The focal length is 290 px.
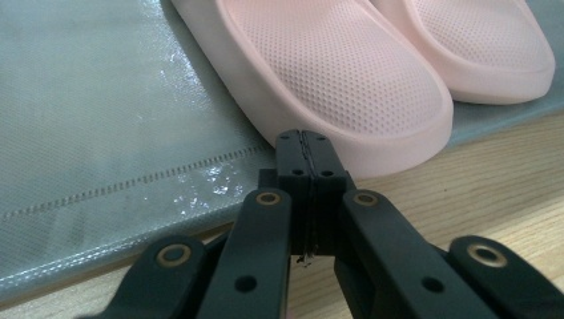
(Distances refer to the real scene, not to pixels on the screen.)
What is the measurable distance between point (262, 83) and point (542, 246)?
0.465 feet

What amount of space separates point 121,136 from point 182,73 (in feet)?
0.151

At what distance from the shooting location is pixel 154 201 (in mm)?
113

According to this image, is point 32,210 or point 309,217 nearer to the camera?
point 309,217

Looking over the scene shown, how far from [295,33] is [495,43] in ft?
0.376

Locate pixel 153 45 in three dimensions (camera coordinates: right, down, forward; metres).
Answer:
(-0.071, -0.063, 0.158)

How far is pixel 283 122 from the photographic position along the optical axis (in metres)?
0.106

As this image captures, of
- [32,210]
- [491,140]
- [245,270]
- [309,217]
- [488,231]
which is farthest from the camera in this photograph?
[491,140]

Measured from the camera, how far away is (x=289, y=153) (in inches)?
3.58

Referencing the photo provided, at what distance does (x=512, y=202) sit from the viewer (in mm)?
138

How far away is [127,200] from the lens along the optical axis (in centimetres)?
11.2

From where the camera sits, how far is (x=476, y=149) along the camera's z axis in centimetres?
15.3

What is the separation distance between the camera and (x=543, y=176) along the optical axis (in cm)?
14.9

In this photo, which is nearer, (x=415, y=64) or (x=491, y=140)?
(x=415, y=64)

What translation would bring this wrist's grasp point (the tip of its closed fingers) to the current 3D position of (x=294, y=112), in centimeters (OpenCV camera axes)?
(-0.5, -1.9, -1.0)

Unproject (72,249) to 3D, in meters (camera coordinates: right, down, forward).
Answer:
(-0.073, 0.031, 0.100)

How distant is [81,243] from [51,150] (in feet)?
0.150

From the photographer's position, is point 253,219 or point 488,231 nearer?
point 253,219

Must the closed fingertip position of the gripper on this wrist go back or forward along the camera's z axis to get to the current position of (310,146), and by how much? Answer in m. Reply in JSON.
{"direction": "back", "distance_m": 0.018}

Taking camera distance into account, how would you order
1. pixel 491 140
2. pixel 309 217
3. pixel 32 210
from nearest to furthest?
pixel 309 217 → pixel 32 210 → pixel 491 140

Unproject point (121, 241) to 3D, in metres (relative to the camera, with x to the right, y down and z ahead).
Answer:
(-0.058, 0.029, 0.103)

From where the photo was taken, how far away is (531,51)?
158 millimetres

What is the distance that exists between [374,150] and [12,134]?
5.78 inches

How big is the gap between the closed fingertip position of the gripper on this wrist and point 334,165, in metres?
0.027

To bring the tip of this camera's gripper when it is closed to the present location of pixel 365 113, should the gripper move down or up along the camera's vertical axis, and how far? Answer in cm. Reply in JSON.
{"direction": "up", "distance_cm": 1.8}

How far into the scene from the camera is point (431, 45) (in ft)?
0.485

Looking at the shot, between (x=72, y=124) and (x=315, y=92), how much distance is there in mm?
108
